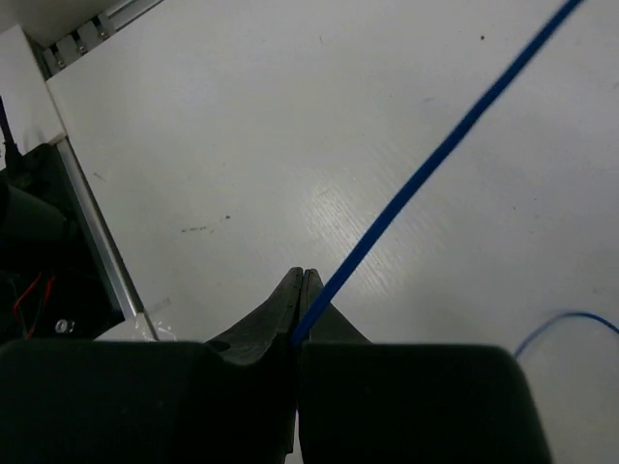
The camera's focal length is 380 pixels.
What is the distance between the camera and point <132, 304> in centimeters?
Depth: 28.8 cm.
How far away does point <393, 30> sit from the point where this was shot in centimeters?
I'd say 32.9 cm.
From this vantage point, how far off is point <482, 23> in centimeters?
Around 31.2 cm.
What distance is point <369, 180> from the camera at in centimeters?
Somewhere near 28.4 cm.
